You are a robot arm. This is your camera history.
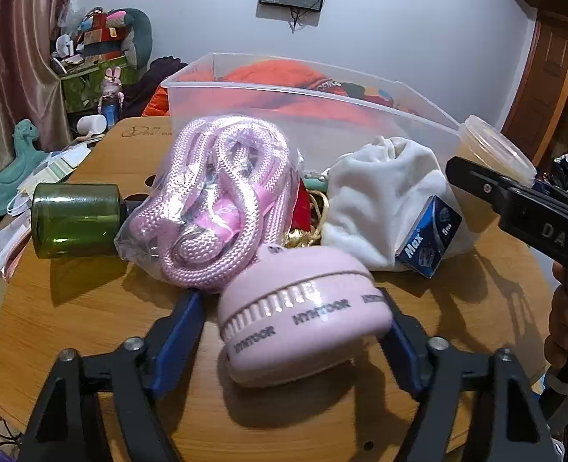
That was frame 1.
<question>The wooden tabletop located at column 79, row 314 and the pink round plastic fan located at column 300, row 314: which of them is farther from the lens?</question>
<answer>wooden tabletop</answer>
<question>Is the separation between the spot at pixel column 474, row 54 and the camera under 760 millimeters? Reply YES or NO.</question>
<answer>NO.</answer>
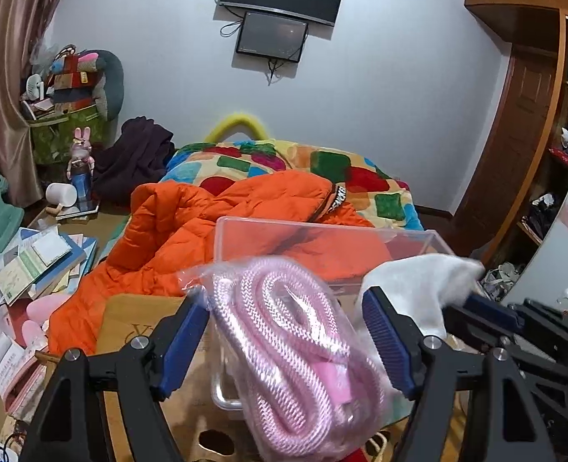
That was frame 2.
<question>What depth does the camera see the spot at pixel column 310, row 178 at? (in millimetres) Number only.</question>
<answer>404</answer>
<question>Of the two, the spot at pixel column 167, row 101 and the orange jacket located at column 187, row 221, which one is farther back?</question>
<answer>spot at pixel column 167, row 101</answer>
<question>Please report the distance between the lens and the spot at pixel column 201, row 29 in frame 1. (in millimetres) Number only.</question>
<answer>1216</answer>
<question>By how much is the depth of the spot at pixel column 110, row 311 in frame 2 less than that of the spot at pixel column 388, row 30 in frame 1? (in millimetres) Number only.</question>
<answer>1020</answer>
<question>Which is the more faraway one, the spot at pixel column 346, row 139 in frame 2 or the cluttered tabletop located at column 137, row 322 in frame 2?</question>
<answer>spot at pixel column 346, row 139 in frame 2</answer>
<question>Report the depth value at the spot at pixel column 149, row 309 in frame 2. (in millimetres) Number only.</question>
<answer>201</answer>
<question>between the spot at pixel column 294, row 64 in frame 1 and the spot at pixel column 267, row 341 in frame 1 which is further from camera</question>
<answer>spot at pixel column 294, row 64 in frame 1</answer>
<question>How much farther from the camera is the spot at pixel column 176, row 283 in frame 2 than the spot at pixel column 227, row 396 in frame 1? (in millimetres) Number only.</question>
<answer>171</answer>
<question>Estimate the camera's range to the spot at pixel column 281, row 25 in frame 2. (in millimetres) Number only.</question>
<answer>1129</answer>
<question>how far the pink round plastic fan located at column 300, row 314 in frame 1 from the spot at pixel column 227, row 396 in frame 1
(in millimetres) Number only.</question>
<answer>56</answer>
